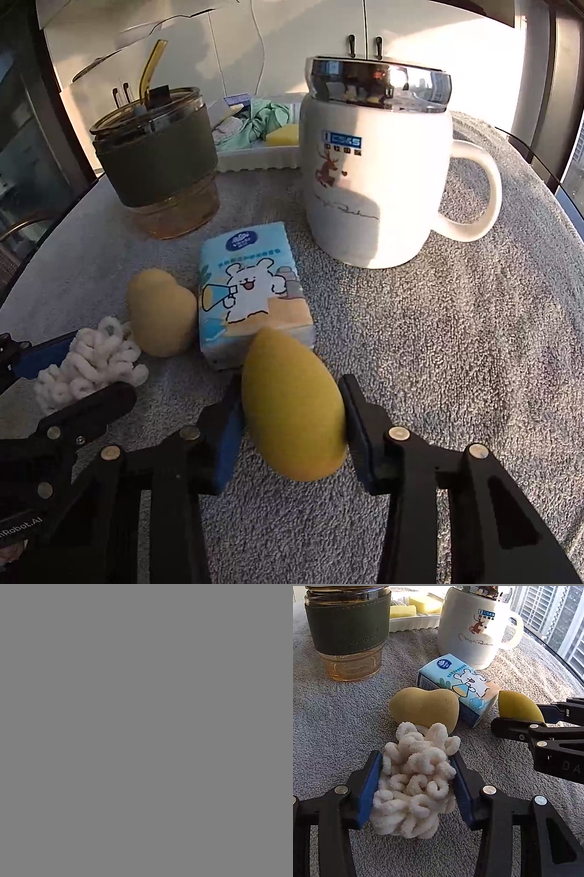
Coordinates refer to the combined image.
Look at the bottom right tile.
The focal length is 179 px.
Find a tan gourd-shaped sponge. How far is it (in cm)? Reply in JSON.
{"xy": [425, 711], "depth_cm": 13.5}
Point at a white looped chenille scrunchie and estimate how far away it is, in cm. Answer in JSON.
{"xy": [416, 780], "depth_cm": 9.4}
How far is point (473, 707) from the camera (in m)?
0.15
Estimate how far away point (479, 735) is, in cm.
15.9
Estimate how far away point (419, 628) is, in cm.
28.8
